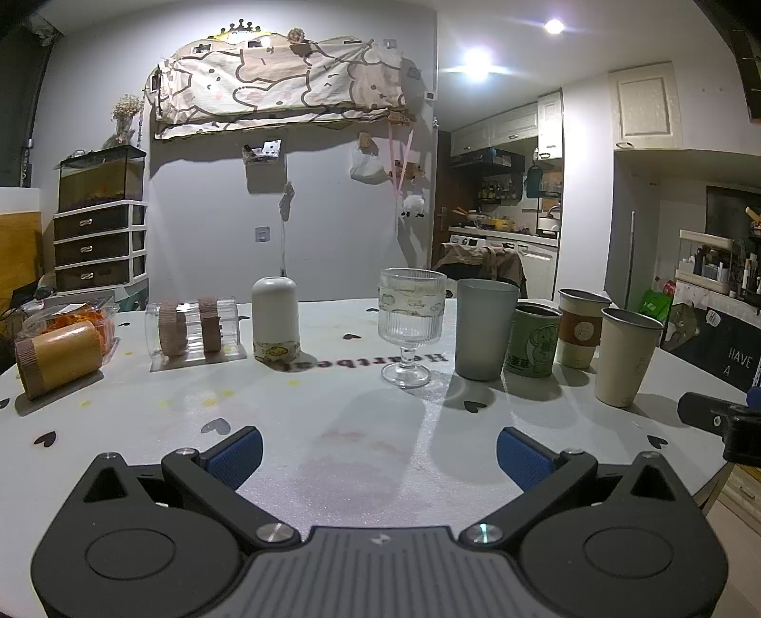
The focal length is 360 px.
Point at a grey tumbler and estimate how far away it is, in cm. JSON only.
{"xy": [484, 303], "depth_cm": 37.7}
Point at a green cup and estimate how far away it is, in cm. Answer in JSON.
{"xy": [532, 346], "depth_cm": 41.3}
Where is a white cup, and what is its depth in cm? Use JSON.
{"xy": [630, 335], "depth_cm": 31.0}
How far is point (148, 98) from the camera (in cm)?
87.2
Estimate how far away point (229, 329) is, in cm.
45.2
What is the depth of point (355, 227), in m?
1.290
